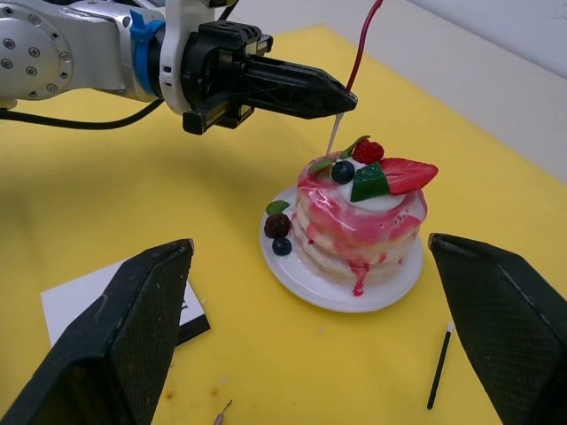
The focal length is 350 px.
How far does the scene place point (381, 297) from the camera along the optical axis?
0.772 ft

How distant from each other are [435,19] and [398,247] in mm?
639

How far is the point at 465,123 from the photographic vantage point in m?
0.414

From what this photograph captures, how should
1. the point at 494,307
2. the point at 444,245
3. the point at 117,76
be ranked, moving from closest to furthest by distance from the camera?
the point at 494,307 → the point at 444,245 → the point at 117,76

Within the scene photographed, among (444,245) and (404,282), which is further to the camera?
(404,282)

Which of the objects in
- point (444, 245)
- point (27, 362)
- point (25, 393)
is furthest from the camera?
point (27, 362)

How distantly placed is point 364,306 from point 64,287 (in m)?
0.195

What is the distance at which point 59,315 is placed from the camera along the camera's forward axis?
0.677ft

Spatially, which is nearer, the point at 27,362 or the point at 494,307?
the point at 494,307

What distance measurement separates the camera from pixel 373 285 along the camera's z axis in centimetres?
23.8

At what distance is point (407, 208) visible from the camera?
21.0 centimetres

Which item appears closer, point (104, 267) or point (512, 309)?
point (512, 309)

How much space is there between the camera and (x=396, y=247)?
21.1cm

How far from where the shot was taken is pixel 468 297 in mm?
84

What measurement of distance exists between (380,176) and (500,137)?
0.303 metres

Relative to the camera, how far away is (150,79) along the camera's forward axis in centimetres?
23.3

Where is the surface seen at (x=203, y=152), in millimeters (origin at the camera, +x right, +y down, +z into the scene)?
(-76, -53, 325)

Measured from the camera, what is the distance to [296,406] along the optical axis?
195mm

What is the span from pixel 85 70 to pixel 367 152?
7.68 inches

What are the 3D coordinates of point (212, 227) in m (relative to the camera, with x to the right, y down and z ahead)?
(-0.056, 0.014, 0.271)

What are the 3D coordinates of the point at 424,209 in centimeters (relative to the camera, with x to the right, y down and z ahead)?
(8.9, 0.0, 21.9)

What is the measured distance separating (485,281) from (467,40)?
68.5 cm

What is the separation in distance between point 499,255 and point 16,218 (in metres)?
0.306
